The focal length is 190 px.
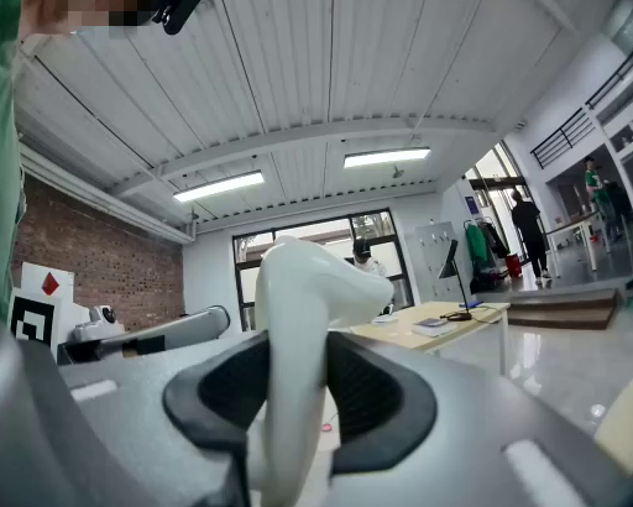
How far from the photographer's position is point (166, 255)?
2929 millimetres

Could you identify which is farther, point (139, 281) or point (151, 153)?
point (139, 281)

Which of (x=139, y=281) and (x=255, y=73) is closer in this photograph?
(x=255, y=73)

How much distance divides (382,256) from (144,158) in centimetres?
428.8

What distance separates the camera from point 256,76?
112.4 centimetres

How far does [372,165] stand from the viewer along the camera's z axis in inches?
110.59

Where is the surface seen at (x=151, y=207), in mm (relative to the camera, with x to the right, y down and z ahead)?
(-2791, -762, 2441)

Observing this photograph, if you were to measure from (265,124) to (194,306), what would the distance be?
351.5 cm

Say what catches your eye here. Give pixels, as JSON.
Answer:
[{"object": "soap dish", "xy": [304, 294]}]

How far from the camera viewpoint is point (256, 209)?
3528mm

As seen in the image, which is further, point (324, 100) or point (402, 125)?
point (402, 125)

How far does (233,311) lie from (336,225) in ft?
9.035

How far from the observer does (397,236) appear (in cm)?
384.3

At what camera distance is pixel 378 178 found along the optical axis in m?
3.272

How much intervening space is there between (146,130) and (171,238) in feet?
7.510

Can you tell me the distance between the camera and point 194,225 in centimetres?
336.2

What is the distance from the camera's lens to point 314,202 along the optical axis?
11.762 feet

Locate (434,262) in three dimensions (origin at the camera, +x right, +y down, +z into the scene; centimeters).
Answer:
(209.1, 18.0, 304.7)
